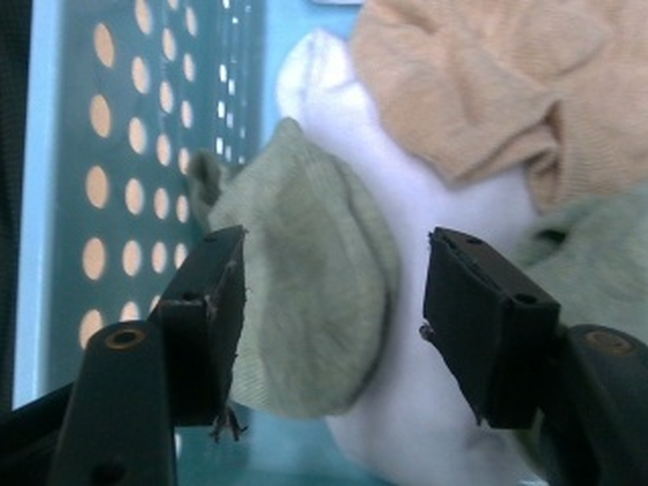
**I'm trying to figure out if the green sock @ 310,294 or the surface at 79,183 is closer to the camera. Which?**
surface at 79,183

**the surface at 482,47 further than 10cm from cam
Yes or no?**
yes

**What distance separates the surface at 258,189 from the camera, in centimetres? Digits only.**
11.8

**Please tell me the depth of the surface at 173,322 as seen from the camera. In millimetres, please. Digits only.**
68

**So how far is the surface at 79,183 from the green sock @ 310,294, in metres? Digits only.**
0.059

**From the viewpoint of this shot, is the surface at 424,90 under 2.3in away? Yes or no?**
no

